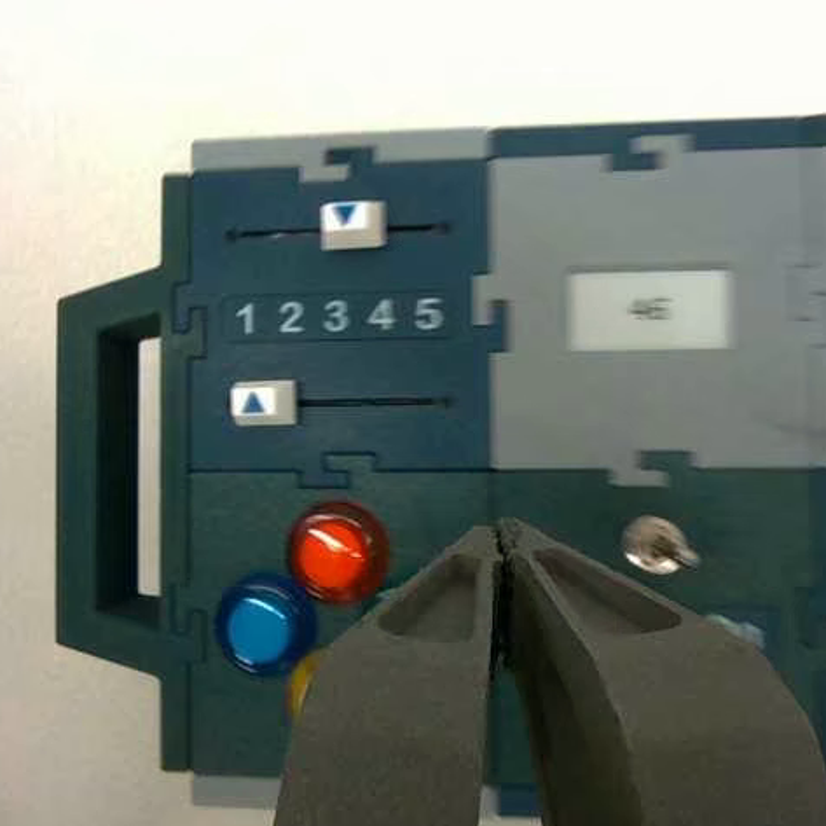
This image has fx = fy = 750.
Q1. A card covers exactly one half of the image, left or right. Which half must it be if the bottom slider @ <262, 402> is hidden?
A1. Left

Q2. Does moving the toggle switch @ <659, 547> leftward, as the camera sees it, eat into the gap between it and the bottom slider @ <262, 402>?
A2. Yes

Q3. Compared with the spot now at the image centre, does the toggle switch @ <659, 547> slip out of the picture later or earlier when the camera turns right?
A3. Later

